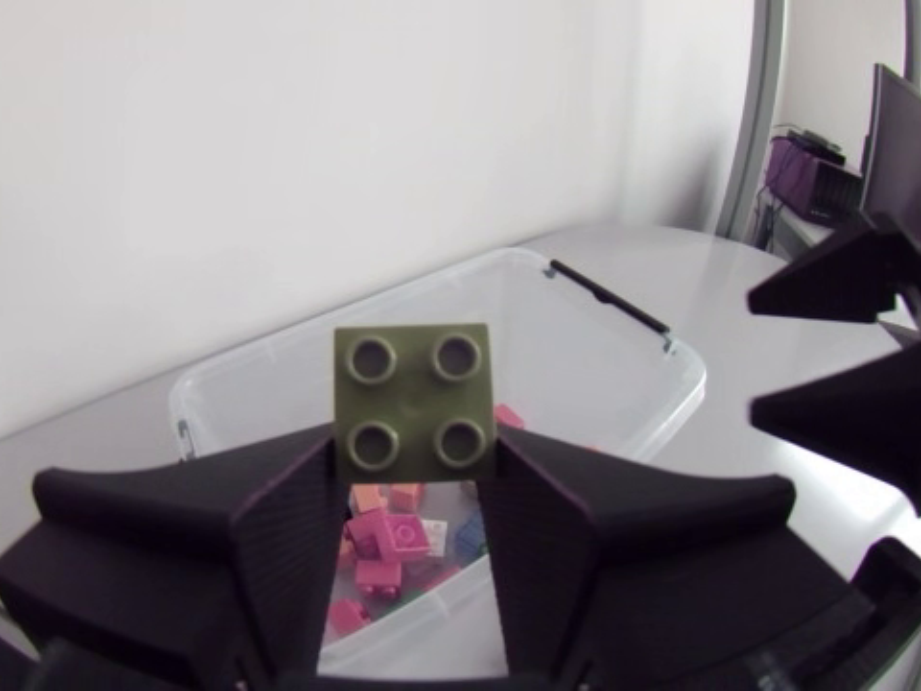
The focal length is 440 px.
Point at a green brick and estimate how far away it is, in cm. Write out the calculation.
Pixel: (413, 371)
Edges: (334, 406), (491, 402)
Size in pixels = √((491 − 334)² + (406 − 402)²) = 157 px
True size ≈ 2.8 cm
Depth = focal length × true size / size in pixels = 440 × 2.8 / 157 = 7.8 cm
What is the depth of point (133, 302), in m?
0.437
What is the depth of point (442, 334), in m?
0.090
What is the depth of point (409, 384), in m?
0.076
